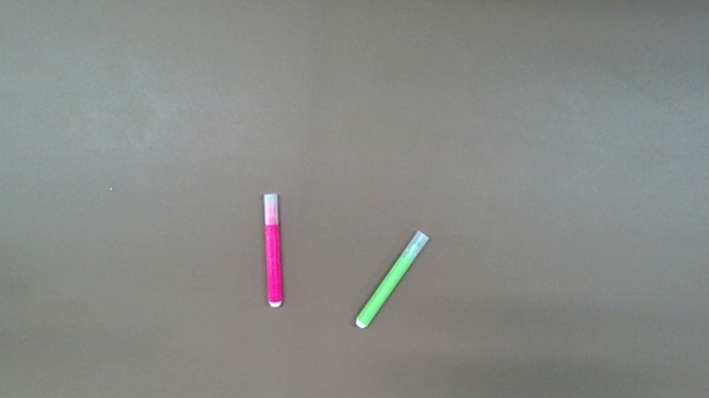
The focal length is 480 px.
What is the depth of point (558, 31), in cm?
52.2
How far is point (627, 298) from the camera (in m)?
0.567
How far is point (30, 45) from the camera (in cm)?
54.3
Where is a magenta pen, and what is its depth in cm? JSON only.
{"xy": [273, 251], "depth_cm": 56.6}
